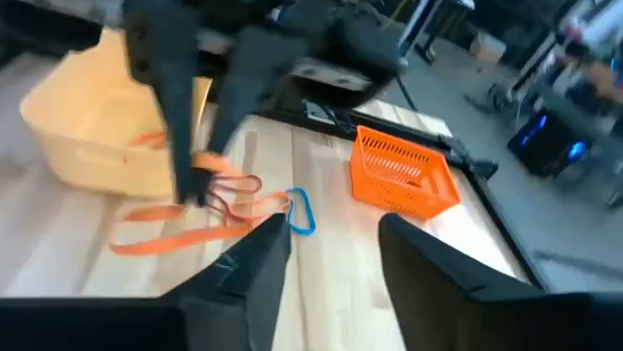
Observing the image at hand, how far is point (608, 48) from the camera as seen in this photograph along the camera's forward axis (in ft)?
9.807

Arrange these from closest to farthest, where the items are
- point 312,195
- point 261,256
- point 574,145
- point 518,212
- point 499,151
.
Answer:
1. point 261,256
2. point 312,195
3. point 518,212
4. point 574,145
5. point 499,151

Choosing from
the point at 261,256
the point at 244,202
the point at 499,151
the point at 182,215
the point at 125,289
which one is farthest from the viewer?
the point at 499,151

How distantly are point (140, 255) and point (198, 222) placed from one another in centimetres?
6.5

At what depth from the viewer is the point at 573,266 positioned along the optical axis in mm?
2063

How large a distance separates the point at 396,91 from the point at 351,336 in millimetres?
3095

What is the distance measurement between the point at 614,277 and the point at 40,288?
294.3cm

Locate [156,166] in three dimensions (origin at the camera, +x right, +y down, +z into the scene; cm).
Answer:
(-14.1, -0.8, 29.6)

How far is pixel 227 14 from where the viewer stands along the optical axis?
145 mm

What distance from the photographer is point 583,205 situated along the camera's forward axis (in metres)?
2.768

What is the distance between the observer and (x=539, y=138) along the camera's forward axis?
9.269 feet

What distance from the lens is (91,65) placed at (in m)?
0.379

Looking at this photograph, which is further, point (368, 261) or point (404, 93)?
point (404, 93)

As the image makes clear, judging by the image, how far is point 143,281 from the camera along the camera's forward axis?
10.93 inches

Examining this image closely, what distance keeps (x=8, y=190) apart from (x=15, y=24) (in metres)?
0.214

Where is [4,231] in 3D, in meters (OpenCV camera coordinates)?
(-0.252, 0.046, 0.265)

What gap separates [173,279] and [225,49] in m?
0.217

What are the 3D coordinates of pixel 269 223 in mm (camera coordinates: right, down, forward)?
(-12, 14, 95)

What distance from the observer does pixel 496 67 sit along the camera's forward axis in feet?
15.816

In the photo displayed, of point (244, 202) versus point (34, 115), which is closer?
point (34, 115)

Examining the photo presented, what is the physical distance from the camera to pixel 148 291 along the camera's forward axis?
10.75 inches

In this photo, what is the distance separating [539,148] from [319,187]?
10.018 feet

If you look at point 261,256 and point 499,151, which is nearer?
point 261,256
